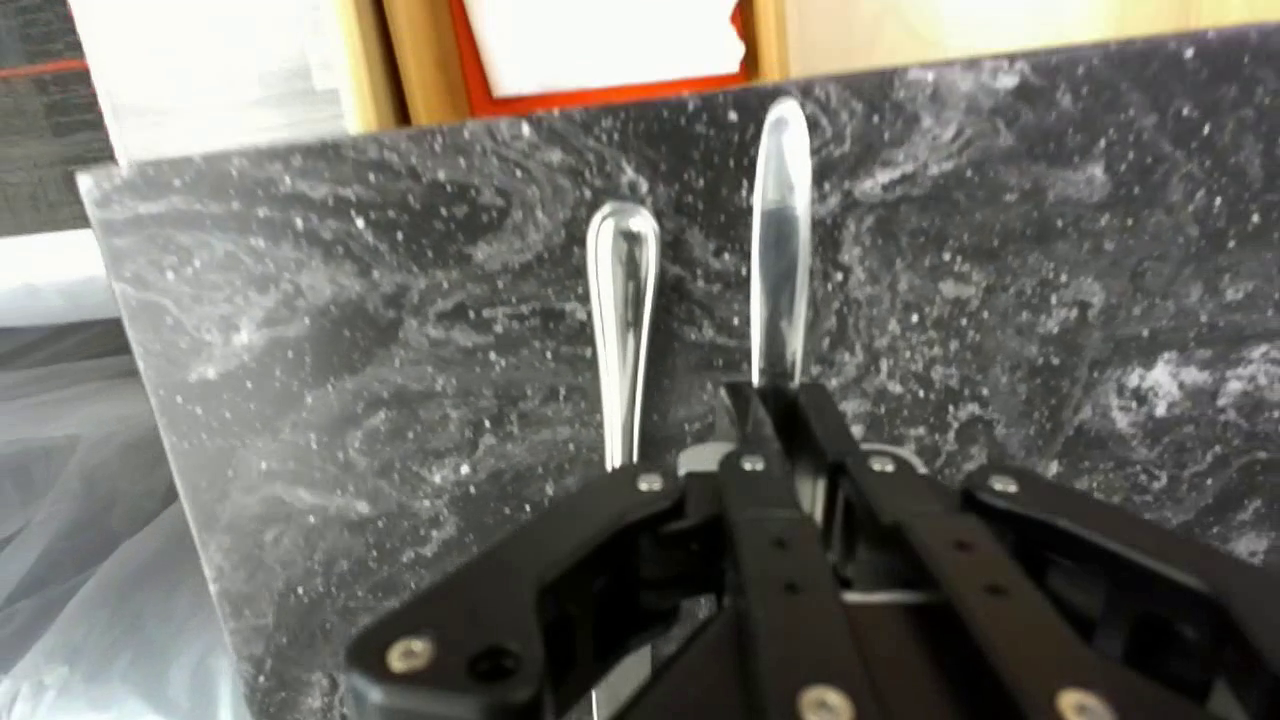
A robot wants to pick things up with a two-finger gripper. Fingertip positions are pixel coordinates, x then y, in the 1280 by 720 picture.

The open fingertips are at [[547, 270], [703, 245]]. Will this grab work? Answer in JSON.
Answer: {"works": true}

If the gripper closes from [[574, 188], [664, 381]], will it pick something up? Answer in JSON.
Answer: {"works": false, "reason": "slips"}

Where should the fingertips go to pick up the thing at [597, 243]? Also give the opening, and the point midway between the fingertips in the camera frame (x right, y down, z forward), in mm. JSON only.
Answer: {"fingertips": [[515, 270], [726, 306]], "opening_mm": 64, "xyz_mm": [-7, -22, 219]}

